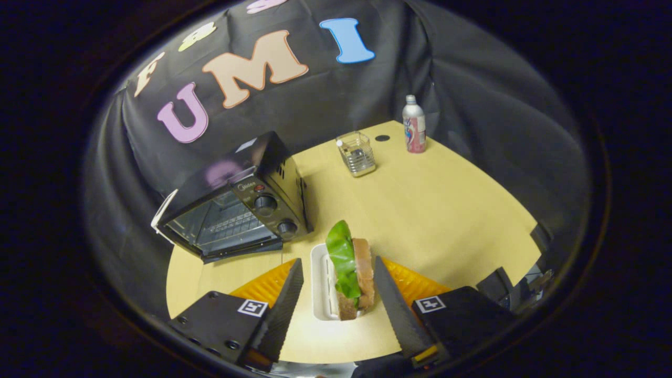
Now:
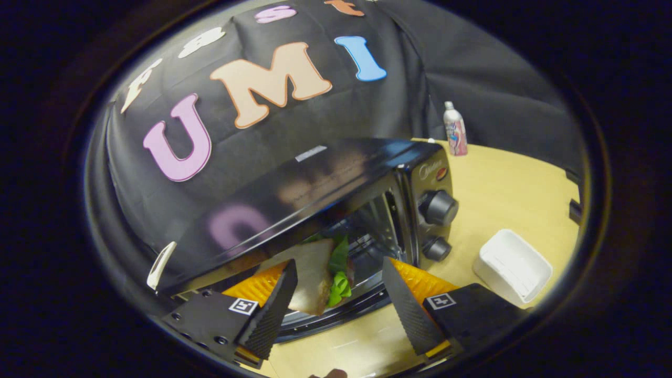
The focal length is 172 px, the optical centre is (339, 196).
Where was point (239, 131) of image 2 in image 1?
[227, 109]
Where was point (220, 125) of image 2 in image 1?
[213, 104]
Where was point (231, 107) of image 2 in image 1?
[219, 92]
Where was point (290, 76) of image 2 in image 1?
[268, 63]
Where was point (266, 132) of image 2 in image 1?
[248, 109]
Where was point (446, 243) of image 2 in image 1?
[285, 225]
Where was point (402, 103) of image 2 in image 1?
[387, 85]
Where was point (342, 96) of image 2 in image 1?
[319, 78]
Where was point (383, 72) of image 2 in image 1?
[370, 54]
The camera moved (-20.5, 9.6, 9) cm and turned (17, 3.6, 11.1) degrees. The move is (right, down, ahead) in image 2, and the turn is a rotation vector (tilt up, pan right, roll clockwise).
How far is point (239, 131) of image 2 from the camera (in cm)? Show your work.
Same point in image 1: (227, 109)
Lens distortion: too large to triangulate
Depth by eye ~ 45.6 cm
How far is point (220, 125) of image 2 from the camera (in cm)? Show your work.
Same point in image 1: (213, 104)
Lens distortion: too large to triangulate
Depth by eye ~ 41.6 cm
